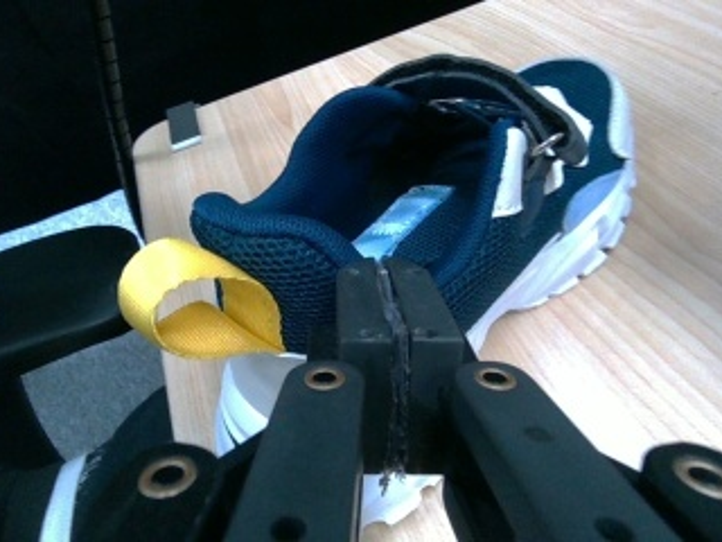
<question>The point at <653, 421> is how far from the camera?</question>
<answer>0.165 meters.</answer>
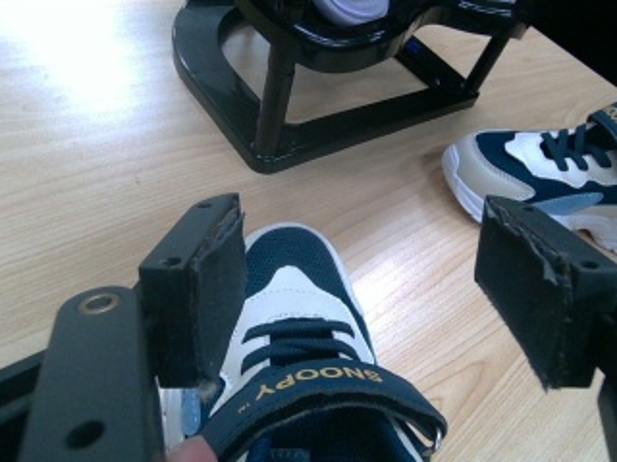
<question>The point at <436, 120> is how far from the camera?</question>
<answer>0.390 meters.</answer>
